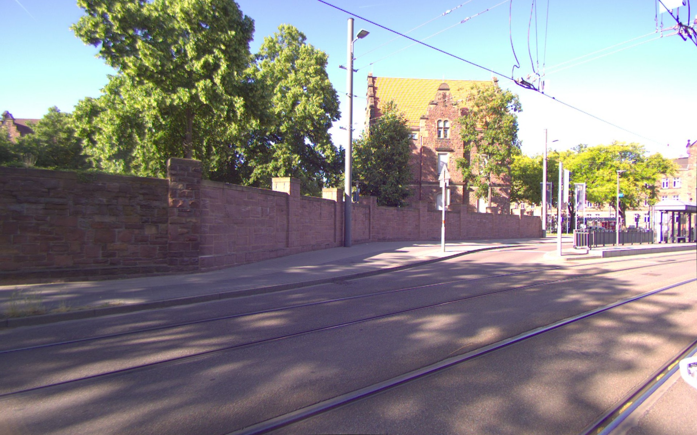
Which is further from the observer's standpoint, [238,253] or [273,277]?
[238,253]

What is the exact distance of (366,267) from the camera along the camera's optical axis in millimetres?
10527

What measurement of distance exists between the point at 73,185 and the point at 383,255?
30.8ft

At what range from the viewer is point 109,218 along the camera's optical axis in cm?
816

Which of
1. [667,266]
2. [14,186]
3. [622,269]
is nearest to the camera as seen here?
[14,186]

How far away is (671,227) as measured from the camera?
29.1 meters

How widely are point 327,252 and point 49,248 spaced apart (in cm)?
803

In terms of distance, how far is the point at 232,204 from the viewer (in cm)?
1027

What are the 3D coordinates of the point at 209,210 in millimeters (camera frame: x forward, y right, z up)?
(9482, -3752, 245)

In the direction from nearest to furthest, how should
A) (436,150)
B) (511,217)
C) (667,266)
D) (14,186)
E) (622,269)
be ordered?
1. (14,186)
2. (622,269)
3. (667,266)
4. (511,217)
5. (436,150)

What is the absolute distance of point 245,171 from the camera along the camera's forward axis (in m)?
36.1

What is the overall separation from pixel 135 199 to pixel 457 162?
3563cm

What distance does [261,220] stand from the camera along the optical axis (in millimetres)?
11599

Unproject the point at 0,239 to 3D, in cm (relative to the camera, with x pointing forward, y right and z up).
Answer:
(714, -701, -36)

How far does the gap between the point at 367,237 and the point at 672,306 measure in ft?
49.9

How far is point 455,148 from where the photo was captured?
143 feet

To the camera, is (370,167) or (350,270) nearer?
(350,270)

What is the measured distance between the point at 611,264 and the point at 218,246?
13.7 meters

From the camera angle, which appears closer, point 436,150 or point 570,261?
point 570,261

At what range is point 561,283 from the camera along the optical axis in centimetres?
895

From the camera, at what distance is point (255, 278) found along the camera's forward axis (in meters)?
8.17

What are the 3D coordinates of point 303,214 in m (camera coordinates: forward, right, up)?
(14.10, -1.88, 0.22)

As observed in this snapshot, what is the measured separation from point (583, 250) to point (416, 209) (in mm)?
9895
